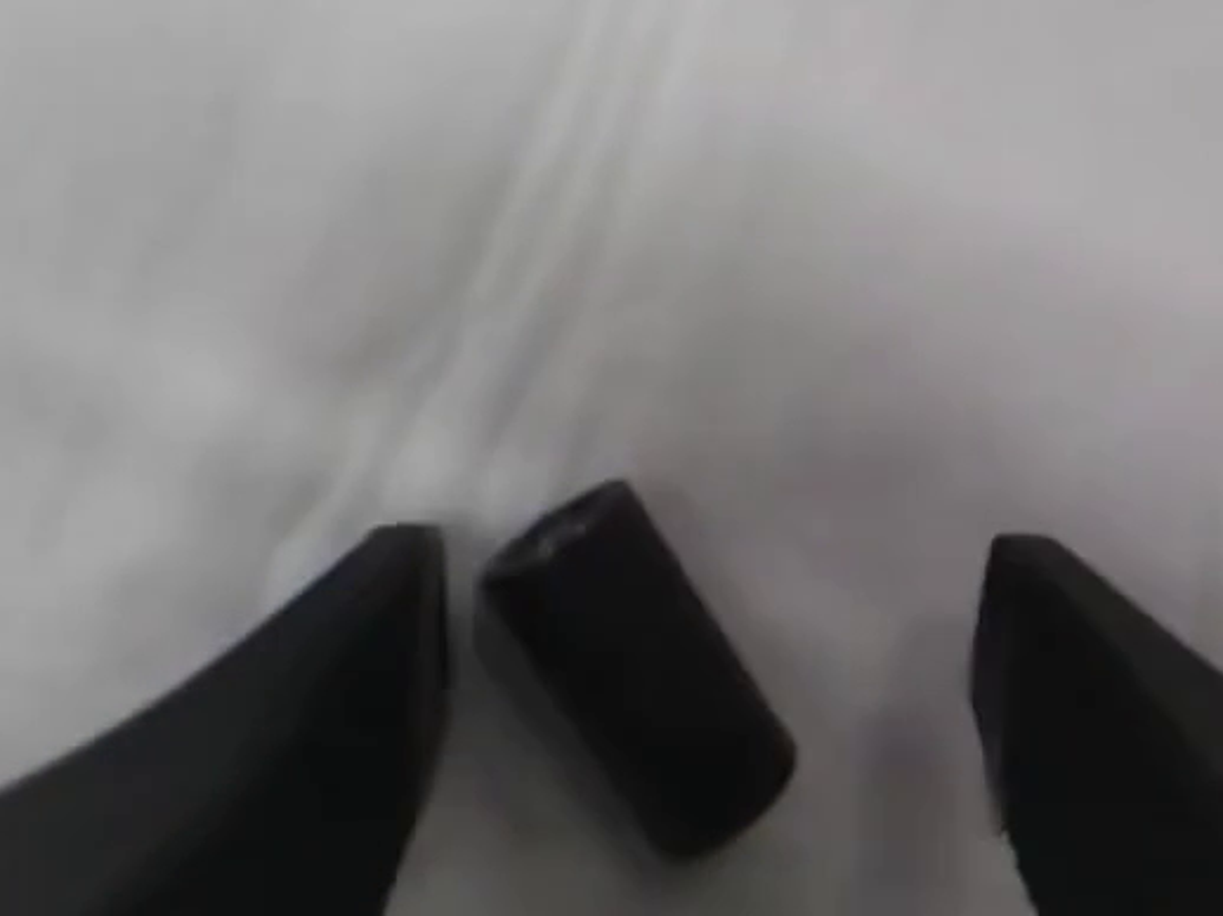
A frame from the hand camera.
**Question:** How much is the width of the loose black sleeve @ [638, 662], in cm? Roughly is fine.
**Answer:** About 2 cm.

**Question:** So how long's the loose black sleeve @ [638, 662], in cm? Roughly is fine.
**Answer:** About 4 cm.

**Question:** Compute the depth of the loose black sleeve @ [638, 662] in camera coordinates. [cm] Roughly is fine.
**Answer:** About 11 cm.

